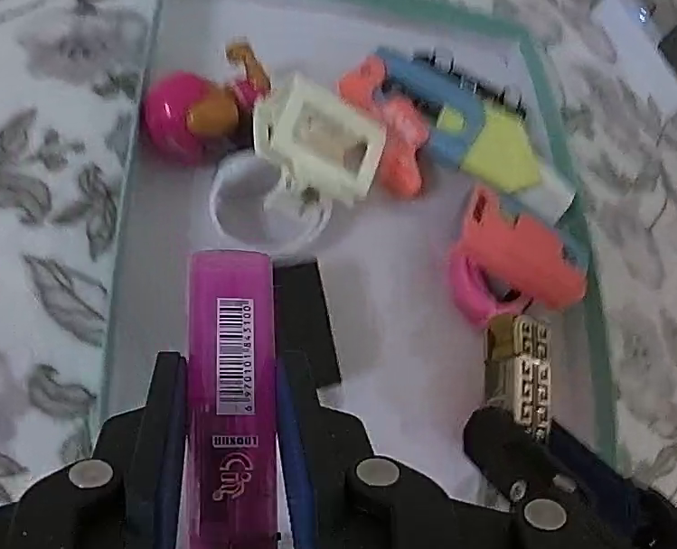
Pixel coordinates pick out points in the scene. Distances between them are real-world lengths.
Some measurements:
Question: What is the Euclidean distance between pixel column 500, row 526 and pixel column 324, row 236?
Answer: about 19.5 centimeters

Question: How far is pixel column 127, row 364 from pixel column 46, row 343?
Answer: about 3.6 centimeters

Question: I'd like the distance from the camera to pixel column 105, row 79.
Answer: about 25.6 centimeters

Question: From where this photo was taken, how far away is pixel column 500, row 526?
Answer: about 7.9 centimeters

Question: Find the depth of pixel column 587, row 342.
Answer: about 27.5 centimeters

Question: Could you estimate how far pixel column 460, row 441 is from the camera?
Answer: about 25.0 centimeters

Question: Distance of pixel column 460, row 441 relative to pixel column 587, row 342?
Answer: about 8.9 centimeters

